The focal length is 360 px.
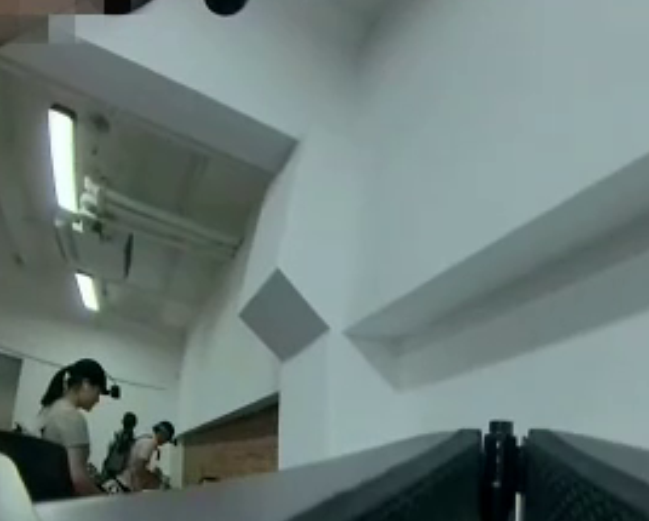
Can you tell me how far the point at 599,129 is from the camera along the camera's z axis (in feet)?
1.325

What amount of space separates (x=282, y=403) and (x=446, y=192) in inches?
34.29

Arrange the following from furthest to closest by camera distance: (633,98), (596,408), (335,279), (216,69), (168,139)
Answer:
(168,139) → (216,69) → (335,279) → (596,408) → (633,98)

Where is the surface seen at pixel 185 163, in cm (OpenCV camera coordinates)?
(-125.3, -81.7, 341.0)

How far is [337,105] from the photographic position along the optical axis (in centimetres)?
151.8

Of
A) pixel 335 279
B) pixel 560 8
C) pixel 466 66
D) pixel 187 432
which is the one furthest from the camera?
pixel 187 432

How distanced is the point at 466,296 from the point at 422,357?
0.230m

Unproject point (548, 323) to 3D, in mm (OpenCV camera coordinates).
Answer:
(391, 122, 570)

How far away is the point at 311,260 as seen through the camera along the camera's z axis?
3.444 ft

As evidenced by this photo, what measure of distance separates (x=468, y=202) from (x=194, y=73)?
106.6 cm

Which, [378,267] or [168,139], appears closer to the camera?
[378,267]

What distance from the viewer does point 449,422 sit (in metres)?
0.751

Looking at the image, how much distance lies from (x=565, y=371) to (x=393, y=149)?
76.1 centimetres

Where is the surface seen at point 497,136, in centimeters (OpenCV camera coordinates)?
(31.1, -24.0, 61.8)

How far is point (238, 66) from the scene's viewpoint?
1.347 meters

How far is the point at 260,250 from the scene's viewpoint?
127.6cm

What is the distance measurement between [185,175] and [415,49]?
285.0 cm

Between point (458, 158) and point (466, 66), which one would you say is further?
point (466, 66)

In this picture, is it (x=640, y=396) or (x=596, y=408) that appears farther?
(x=596, y=408)

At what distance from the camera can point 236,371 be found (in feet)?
7.468

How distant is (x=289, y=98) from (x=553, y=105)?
1098mm

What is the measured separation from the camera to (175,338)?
634.9 cm

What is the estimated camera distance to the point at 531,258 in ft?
1.907
